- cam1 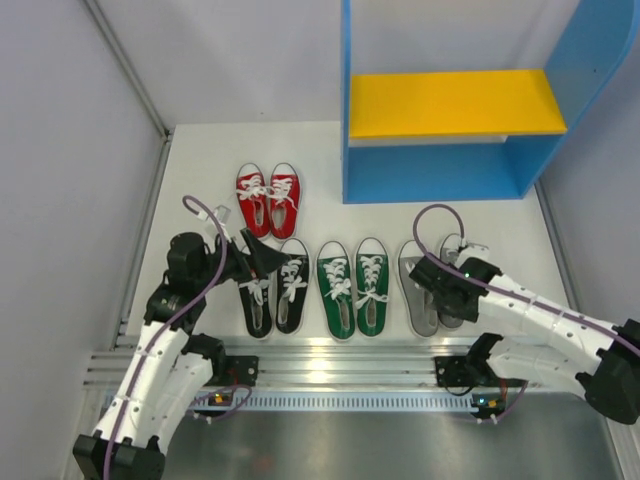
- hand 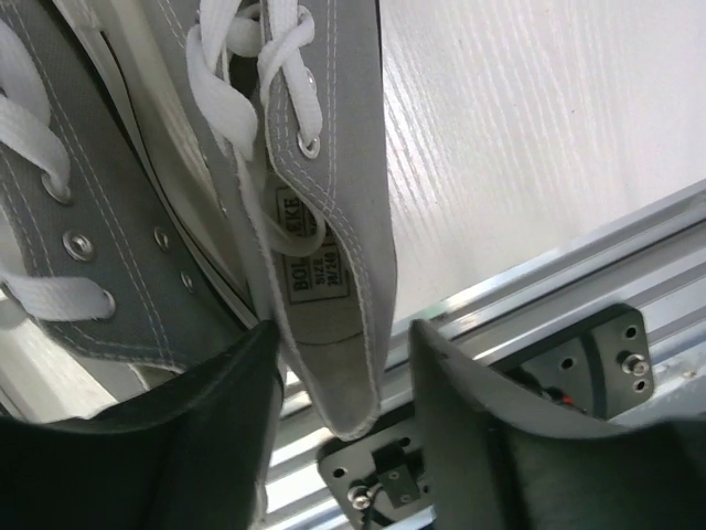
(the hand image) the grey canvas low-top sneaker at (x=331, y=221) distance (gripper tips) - 3.9cm
